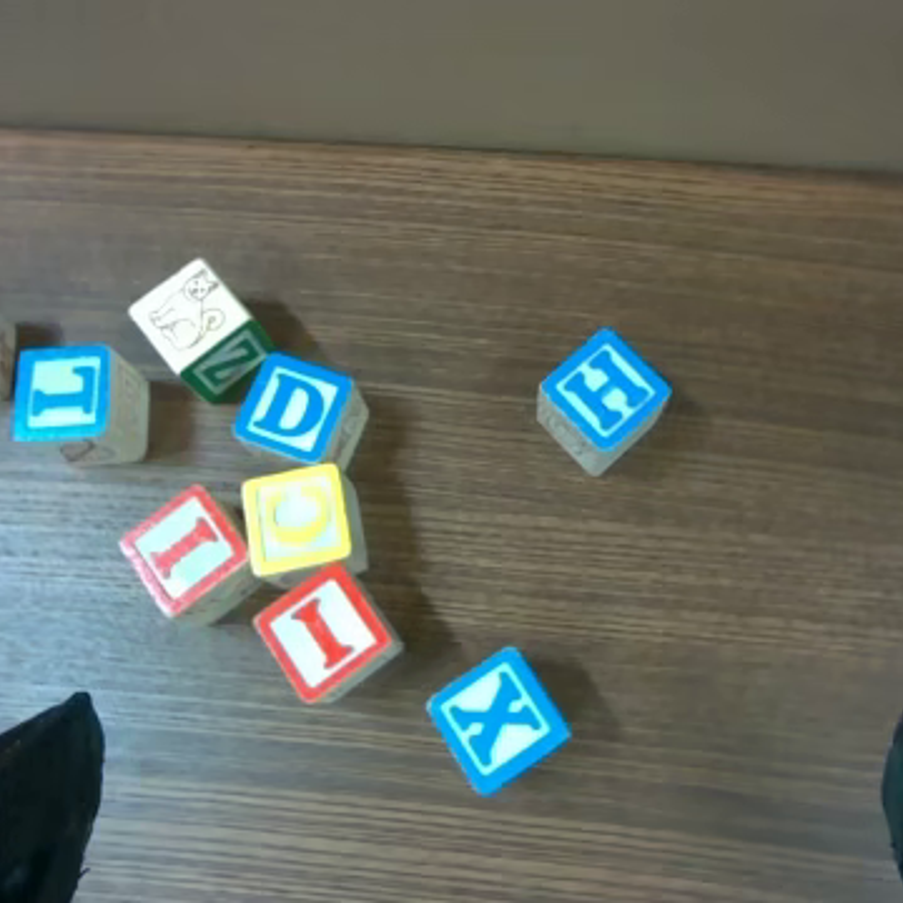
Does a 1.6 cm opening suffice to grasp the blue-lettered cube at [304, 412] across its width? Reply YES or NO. NO.
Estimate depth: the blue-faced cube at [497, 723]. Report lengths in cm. 22.2
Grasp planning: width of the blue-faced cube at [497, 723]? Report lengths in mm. 29
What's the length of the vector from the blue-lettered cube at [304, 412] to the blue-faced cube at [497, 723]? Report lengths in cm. 10.8
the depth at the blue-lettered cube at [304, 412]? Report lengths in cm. 25.0
